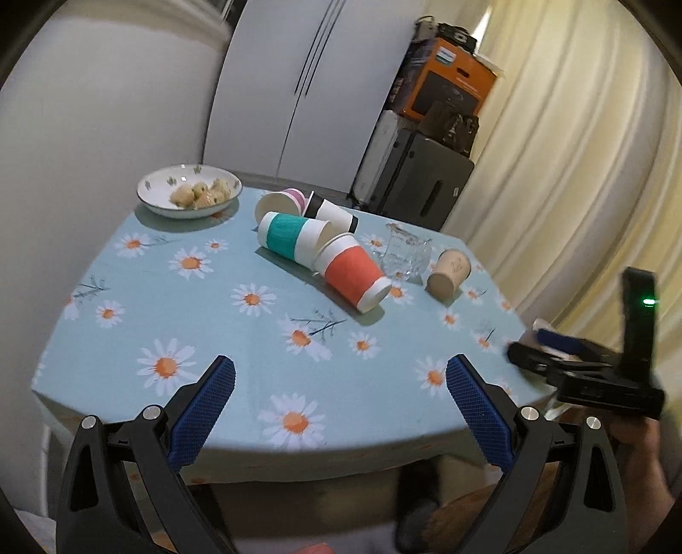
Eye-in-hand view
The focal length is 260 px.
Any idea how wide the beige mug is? 56 mm
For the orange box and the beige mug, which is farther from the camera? the orange box
